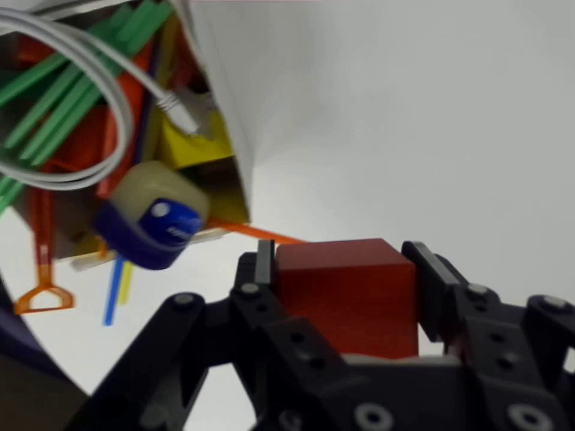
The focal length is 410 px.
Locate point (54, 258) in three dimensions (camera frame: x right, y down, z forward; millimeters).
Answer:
(-202, 37, 342)

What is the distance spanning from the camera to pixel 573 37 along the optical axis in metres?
0.35

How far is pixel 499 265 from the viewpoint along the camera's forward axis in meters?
0.49

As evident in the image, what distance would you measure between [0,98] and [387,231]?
37.1 centimetres

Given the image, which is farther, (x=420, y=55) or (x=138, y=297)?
(x=138, y=297)

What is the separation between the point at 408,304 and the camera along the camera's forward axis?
15.0 cm

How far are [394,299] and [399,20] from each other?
265 mm

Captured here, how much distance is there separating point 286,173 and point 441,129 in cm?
14.9

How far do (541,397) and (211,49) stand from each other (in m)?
0.29

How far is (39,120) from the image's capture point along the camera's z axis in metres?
0.27

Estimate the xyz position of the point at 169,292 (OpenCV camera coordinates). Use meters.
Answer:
(-0.147, 0.096, 0.502)

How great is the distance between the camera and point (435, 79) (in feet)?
1.19

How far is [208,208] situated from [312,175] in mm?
138

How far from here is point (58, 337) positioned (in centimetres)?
54.6

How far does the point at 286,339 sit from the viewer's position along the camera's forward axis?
0.09 metres

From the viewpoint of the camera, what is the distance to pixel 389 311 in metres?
0.15

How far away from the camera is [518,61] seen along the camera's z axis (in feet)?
1.17

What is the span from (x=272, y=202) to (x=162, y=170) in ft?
0.56

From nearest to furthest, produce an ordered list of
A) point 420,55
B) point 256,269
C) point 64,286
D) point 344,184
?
1. point 256,269
2. point 420,55
3. point 344,184
4. point 64,286

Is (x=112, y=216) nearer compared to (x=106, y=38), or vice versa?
(x=106, y=38)

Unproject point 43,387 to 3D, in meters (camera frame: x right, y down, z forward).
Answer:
(-0.547, 0.385, 0.883)

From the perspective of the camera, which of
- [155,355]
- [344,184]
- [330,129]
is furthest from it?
[344,184]

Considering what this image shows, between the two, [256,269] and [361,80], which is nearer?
[256,269]
